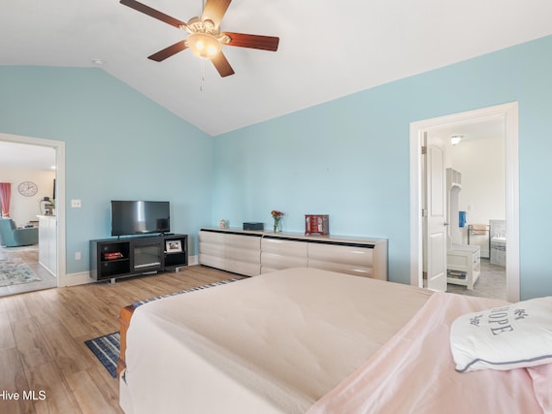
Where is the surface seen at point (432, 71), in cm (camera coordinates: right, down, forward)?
(166, -145, 298)

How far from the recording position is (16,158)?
713 cm

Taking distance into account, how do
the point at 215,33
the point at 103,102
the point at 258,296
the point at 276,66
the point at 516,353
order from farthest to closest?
the point at 103,102, the point at 276,66, the point at 215,33, the point at 258,296, the point at 516,353

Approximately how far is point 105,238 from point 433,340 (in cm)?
456

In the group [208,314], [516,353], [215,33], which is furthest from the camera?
[215,33]

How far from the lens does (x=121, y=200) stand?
14.4ft

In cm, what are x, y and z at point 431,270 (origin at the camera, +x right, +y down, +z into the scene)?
(185, 75, 335)

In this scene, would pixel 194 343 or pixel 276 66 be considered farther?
pixel 276 66

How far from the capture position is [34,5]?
2.60 meters

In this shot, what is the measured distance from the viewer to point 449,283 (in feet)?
13.4

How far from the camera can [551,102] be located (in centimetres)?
242

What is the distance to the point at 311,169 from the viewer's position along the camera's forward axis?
407cm

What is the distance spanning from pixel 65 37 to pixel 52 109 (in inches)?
42.2

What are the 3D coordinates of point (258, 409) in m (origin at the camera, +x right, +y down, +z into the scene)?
(-0.05, 0.53, 0.71)

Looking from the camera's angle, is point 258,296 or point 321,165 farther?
point 321,165

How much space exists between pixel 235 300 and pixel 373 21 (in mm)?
2699

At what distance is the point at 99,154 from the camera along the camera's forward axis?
13.7 ft

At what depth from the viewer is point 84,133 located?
4028 millimetres

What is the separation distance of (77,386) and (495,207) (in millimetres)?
7358

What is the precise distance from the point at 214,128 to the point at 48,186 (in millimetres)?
7990

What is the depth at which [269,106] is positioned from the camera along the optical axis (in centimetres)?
428

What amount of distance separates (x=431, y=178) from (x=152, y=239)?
4.10 metres

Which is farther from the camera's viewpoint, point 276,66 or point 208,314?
point 276,66
